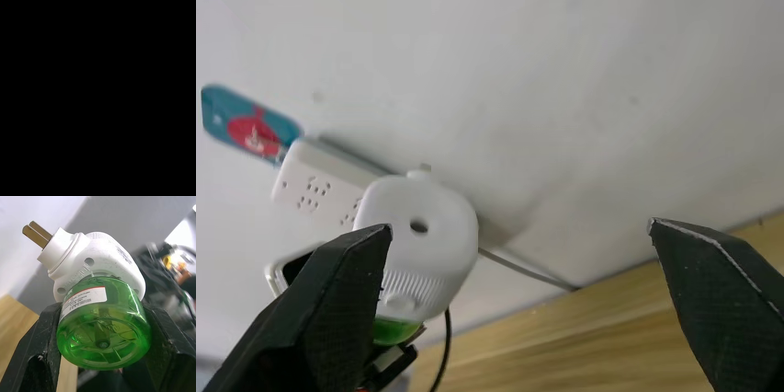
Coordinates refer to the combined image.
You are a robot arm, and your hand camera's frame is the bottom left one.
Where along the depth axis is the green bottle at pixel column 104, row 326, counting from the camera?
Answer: 0.067 metres
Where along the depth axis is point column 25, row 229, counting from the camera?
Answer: 0.094 metres
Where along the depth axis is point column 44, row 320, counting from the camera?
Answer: 0.072 metres
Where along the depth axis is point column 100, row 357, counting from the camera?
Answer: 0.078 metres
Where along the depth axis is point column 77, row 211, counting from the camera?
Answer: 0.621 metres
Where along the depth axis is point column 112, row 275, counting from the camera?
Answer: 0.095 metres
